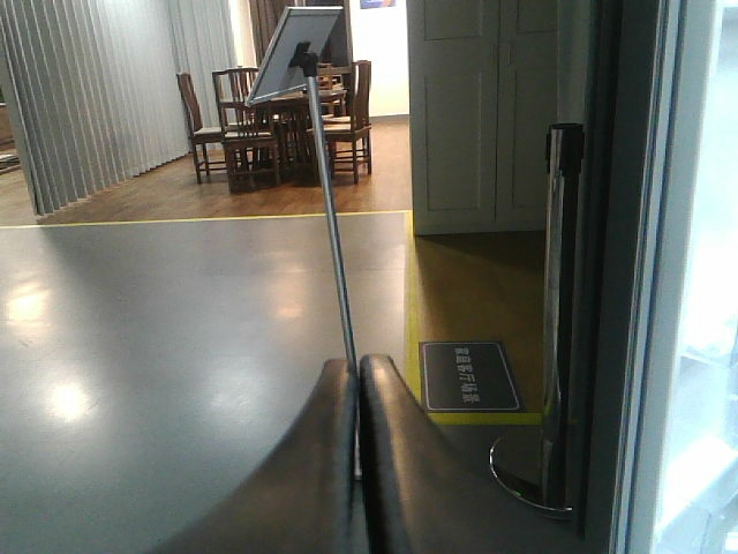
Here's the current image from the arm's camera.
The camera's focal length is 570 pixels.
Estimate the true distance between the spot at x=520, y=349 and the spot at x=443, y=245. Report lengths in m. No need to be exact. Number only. 1.2
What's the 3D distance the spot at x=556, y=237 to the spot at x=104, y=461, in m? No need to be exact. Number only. 1.3
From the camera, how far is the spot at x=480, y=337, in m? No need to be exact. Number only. 2.1
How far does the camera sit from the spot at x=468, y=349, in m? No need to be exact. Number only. 2.1
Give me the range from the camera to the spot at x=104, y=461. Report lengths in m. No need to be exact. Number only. 1.6
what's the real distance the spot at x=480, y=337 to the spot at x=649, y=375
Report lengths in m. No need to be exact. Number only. 1.5
